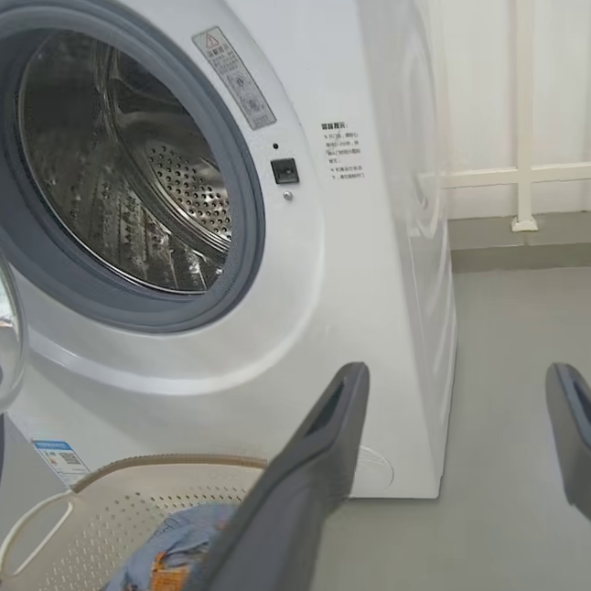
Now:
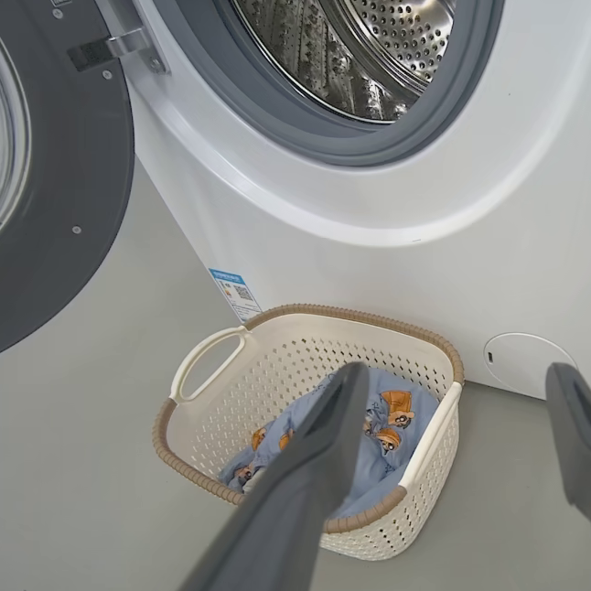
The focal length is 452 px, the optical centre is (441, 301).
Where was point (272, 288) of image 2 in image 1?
[101, 451]
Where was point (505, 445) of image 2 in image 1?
[342, 549]
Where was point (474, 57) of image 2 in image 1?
[256, 252]
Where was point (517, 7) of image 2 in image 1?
[279, 222]
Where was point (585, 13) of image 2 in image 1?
[321, 226]
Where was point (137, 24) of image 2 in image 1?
out of view
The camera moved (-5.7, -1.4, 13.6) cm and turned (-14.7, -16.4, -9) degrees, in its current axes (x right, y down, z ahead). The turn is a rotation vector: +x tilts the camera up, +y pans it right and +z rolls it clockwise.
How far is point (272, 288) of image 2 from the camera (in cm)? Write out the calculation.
Match in image 1: (101, 451)
Lens distortion: too large to triangulate
Estimated depth ≈ 59.1 cm
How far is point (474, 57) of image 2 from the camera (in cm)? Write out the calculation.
Match in image 1: (256, 252)
Lens distortion: small
Corrected for the turn = (256, 252) rotated by (14.7, 16.4, 9) degrees = (406, 117)
Disparity in x = 406 - 474 = -68 px
Pixels from centre = 406 - 441 = -35 px
Depth = (focal length × move right - pixels from centre × move ahead) / disparity = (452 × (-5.7) - (-35) × 13.6) / (-68) = (-2576.4 - (-476)) / (-68) = -2100.4 / (-68) = 30.9 cm
